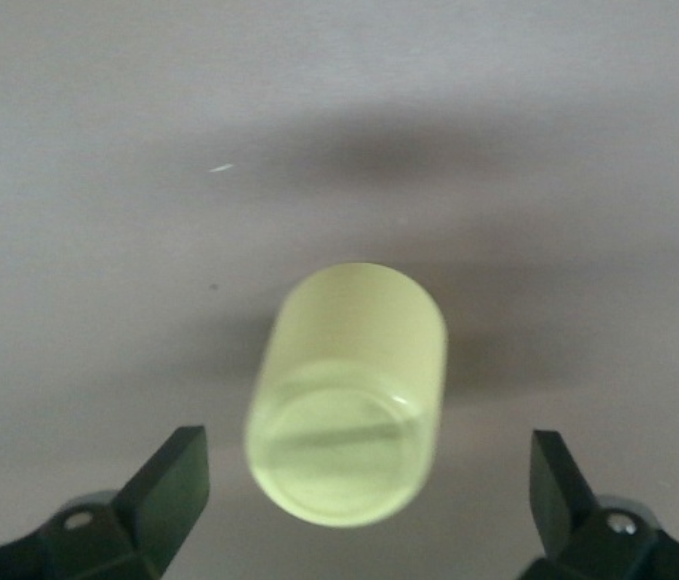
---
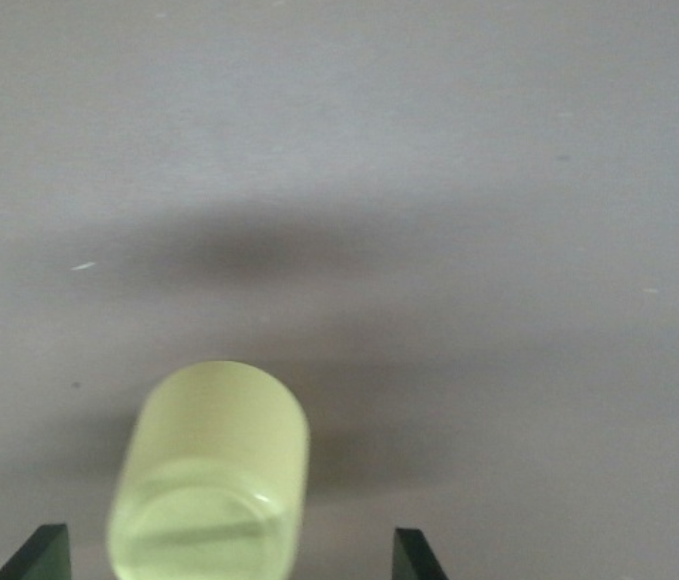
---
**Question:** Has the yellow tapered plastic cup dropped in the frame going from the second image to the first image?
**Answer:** no

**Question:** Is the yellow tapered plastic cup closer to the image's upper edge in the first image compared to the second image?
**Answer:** yes

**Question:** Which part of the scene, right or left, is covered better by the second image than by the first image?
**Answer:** right

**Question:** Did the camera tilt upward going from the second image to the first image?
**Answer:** no

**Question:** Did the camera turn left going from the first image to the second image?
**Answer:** no

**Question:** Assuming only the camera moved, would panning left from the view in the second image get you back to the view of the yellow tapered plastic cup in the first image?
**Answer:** yes

